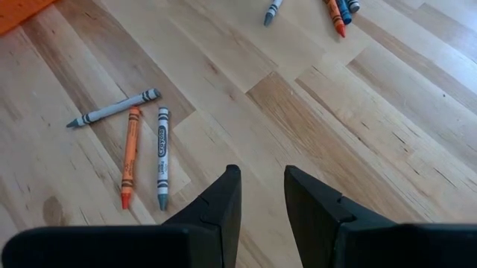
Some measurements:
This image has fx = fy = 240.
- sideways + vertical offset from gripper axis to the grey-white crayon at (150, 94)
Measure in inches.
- left: 3.9 inches, up: 0.4 inches
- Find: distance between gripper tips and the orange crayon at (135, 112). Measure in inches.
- 6.5 inches
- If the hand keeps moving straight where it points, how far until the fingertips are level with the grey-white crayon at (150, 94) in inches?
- 5.2 inches
